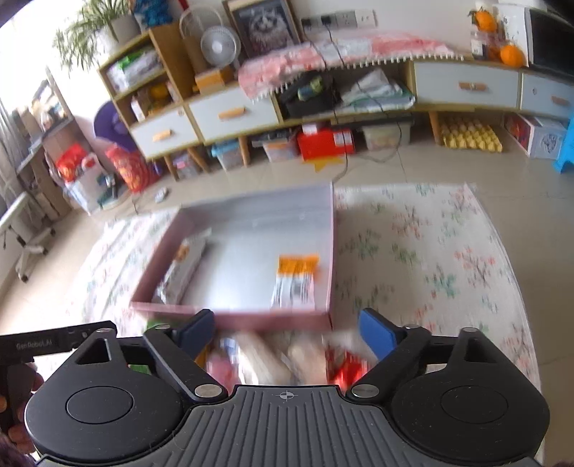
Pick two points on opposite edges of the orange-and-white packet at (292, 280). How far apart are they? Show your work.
Actual size: about 4.2 cm
Edge pixels: (276, 279), (313, 283)
Size in pixels = sqrt((313 - 276)^2 + (283 - 279)^2) = 37 px
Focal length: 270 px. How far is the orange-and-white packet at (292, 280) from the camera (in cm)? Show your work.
Depth = focal length * actual size / size in pixels = 270 * 4.2 / 37 = 30.6 cm
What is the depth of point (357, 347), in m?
0.240
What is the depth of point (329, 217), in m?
0.367
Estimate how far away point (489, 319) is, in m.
0.208
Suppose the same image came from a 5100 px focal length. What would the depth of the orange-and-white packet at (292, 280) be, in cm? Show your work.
Depth = focal length * actual size / size in pixels = 5100 * 4.2 / 37 = 578.9 cm
